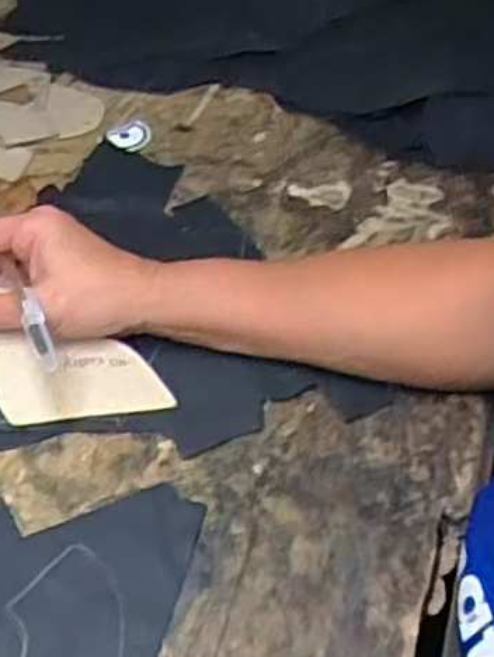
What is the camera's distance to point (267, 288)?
1.526ft

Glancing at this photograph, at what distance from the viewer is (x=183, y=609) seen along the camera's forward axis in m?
0.393

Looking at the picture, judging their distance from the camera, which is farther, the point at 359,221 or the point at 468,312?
the point at 359,221

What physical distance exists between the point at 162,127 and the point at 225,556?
35.6 centimetres

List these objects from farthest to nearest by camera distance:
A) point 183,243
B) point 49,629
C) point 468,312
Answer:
1. point 183,243
2. point 468,312
3. point 49,629

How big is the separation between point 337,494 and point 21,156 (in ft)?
1.142

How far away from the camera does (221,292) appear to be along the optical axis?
1.529ft

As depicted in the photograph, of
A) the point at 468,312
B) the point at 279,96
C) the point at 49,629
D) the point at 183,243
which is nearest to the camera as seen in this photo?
the point at 49,629

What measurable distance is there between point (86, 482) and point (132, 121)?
1.052ft

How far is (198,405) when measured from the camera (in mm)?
467

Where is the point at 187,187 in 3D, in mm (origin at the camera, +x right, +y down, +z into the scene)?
(-42, -99, 601)

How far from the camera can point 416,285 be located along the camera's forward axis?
0.451m

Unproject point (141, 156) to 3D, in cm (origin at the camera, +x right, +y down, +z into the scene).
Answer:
(-7.7, -12.6, 62.4)

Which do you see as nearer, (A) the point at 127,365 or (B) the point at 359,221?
(A) the point at 127,365

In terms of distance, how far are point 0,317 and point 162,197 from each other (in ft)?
0.582

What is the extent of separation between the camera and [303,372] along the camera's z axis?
48.2cm

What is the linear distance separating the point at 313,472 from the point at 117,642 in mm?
128

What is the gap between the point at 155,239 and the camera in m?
0.551

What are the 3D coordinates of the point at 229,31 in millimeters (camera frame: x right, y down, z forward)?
(-15, -248, 717)

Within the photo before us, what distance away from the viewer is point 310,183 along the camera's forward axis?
1.990 ft

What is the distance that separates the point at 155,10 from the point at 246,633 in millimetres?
565

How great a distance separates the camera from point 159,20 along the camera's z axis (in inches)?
29.22

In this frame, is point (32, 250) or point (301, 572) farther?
point (32, 250)
